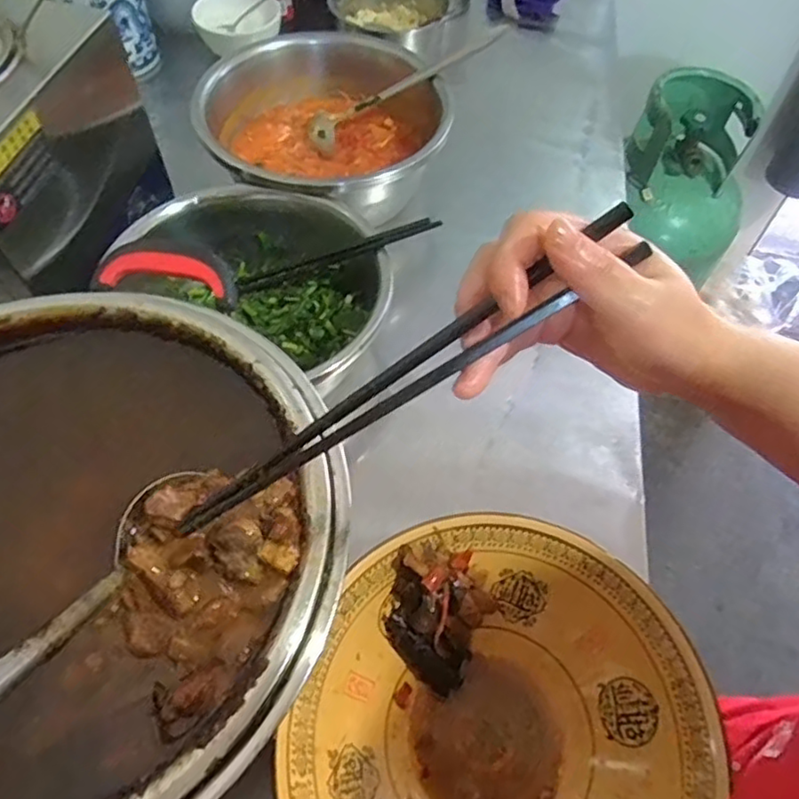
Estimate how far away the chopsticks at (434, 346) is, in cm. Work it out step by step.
Endpoints: (183, 536), (634, 213)
Real size ≈ 22.7 cm
Apparent size = sqrt((634 - 183)^2 + (536 - 213)^2) = 555 px
Focal length ≈ 640 px
Distance = focal length * real size / apparent size = 640 * 22.7 / 555 = 26.2 cm
